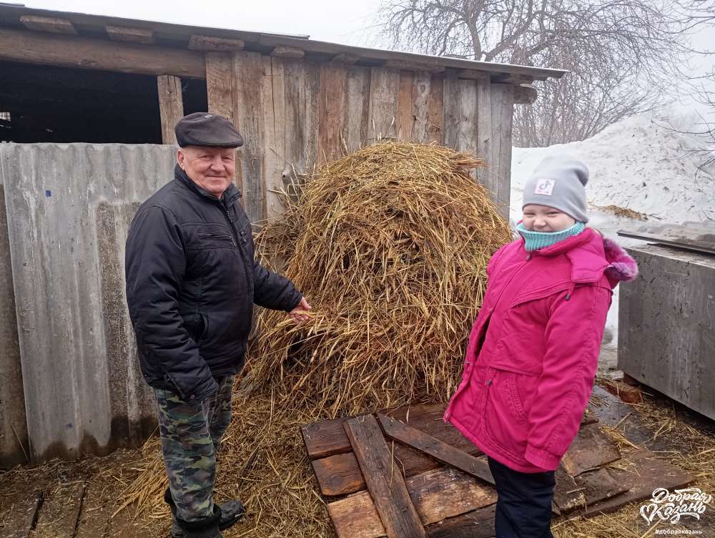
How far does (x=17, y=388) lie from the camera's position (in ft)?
10.1

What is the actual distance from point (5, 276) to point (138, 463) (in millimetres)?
1468

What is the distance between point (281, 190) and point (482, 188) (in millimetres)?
1600

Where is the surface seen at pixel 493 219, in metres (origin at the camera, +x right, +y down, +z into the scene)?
(1.04, -0.37, 3.60)

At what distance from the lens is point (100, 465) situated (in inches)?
125

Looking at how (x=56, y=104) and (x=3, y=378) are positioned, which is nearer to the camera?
(x=3, y=378)

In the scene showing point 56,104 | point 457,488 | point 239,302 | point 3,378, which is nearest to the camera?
point 239,302

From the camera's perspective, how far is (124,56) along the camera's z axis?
3092 mm

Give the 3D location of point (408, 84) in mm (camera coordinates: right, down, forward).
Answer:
(421, -1522, 3896)

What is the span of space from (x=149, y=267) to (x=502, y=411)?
4.74 ft

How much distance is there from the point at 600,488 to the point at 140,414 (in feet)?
9.72

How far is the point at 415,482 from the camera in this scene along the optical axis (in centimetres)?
256

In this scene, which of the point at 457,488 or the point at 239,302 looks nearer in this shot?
the point at 239,302

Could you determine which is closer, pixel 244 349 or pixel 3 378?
pixel 244 349

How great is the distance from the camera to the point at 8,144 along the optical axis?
2871mm

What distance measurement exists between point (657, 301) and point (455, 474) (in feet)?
7.68

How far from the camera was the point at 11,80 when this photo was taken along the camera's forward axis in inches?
175

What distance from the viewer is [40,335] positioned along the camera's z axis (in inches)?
118

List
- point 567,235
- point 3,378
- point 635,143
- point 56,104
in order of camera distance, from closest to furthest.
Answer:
point 567,235, point 3,378, point 56,104, point 635,143

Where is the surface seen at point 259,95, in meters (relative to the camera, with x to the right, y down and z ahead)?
(-0.72, -1.26, 3.44)

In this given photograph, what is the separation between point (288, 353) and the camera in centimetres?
318

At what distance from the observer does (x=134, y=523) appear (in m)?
2.68

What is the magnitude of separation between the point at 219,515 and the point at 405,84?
10.9 feet
